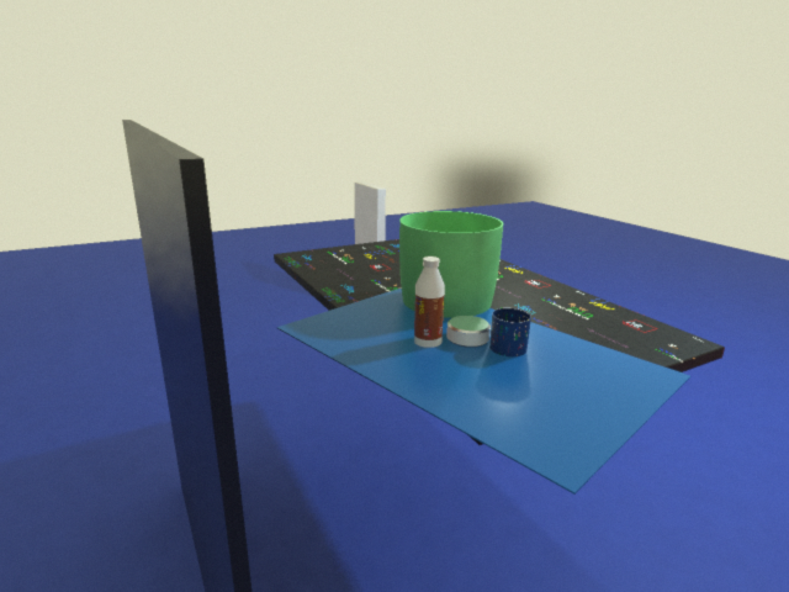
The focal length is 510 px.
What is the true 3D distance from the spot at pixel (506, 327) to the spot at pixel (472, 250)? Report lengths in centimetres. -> 20 centimetres
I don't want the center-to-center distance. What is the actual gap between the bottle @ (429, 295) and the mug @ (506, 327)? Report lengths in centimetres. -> 9 centimetres
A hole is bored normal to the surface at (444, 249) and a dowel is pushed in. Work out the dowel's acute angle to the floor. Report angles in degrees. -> 1°
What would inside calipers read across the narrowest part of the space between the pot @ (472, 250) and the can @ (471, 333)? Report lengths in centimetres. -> 6 centimetres
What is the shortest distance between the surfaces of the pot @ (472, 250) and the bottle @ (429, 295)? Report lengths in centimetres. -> 9 centimetres
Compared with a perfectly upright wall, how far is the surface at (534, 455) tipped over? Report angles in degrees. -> 90°
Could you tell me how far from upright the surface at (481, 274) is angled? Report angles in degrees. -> 3°
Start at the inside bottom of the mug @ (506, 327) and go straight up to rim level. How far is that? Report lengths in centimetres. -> 6 centimetres
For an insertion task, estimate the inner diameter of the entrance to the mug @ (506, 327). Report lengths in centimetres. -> 7 centimetres
